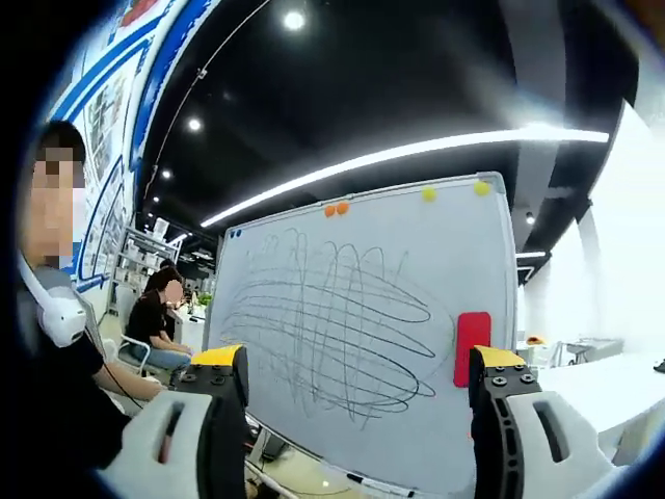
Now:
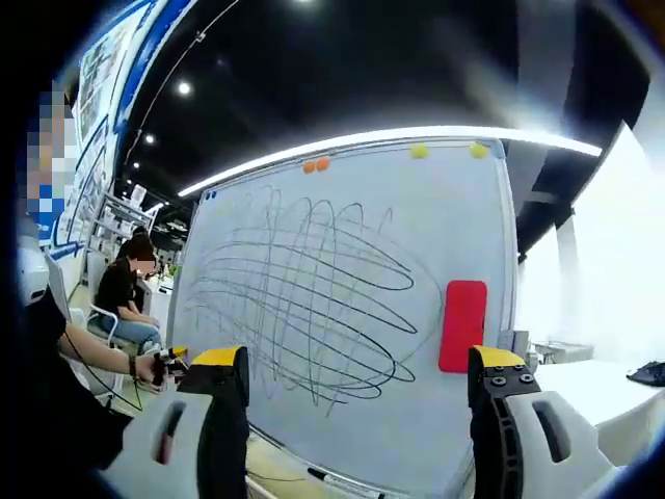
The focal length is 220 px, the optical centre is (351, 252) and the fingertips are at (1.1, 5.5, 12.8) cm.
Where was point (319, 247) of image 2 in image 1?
[347, 288]
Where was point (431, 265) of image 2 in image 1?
[444, 300]
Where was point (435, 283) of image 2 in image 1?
[449, 315]
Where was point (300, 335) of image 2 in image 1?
[336, 363]
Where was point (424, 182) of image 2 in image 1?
[434, 223]
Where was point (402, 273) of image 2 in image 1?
[420, 308]
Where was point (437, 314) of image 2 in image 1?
[451, 341]
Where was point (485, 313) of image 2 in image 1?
[490, 338]
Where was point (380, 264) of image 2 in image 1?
[401, 301]
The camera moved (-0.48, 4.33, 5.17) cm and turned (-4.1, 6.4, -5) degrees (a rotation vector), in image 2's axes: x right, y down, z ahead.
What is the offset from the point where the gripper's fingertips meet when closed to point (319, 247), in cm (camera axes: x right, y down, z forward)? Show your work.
In image 1: (347, 288)
Lens distortion: small
With the camera's turn undone = (347, 288) rotated by (4.1, -6.4, 5) degrees = (320, 271)
Parallax in y = 271 - 247 = 24 px
Pixels from centre = 271 - 252 = 19 px
Depth = (focal length × move down - pixels from centre × move ahead) / parallax = (220 × 4.33 - 19 × 5.17) / 24 = (952.6 - 98.23) / 24 = 854.37 / 24 = 35.6 cm
Right of the camera = (x - centre x) × depth / focal length = (319 - 351) × 35.6 / 220 = -5.2 cm
Down from the camera = (y - centre y) × depth / focal length = (247 - 252) × 35.6 / 220 = -0.8 cm
From the fingertips = (right, down, depth) - fingertips = (-5.2, -0.8, 35.6) - (1.1, 5.5, 12.8) = (-6.3, -6.3, 22.8) cm
Would closing now pinch that exact spot? no
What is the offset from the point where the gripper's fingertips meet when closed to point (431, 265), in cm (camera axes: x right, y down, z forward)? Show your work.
In image 1: (444, 300)
Lens distortion: too large to triangulate
Depth ≈ 27.4 cm
Right of the camera ≈ 10.5 cm
Down from the camera ≈ 1.7 cm
From the fingertips = (right, down, depth) - fingertips = (10.5, 1.7, 27.4) - (1.1, 5.5, 12.8) = (9.4, -3.8, 14.6) cm
Would closing now pinch that exact spot? no
